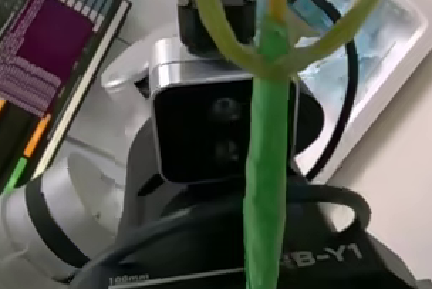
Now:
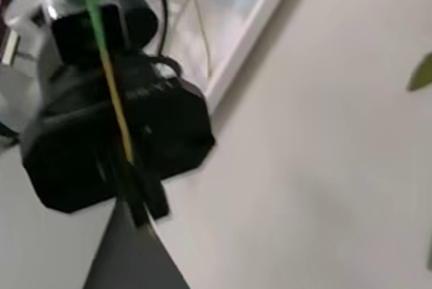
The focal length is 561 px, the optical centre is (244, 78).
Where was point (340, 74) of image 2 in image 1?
out of view
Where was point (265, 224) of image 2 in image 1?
out of view
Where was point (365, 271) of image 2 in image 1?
out of view
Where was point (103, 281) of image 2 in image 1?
out of view
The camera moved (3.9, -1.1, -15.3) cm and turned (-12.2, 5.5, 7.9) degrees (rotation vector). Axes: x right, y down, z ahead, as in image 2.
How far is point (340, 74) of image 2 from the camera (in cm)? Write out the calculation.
Same point in image 1: out of view, so can't triangulate
Depth by eye ~ 62.0 cm
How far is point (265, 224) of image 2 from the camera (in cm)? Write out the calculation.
Same point in image 1: out of view, so can't triangulate
Depth by eye ~ 66.2 cm
